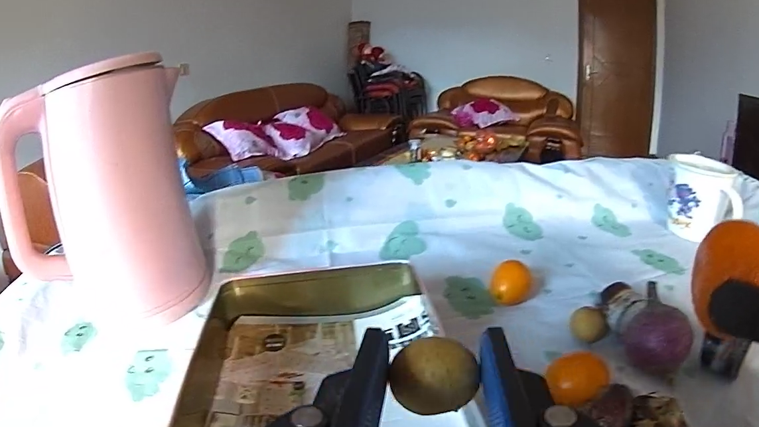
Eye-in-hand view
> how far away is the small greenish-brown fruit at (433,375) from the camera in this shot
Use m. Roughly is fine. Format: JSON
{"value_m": 0.11}
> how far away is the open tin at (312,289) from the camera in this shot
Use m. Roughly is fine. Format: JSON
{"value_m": 0.30}
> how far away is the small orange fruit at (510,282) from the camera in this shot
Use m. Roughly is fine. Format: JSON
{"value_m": 0.32}
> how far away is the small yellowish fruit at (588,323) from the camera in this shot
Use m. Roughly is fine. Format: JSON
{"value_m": 0.28}
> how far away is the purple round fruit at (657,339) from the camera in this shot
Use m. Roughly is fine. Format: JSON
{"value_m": 0.23}
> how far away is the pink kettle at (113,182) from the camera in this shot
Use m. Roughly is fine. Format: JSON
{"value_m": 0.24}
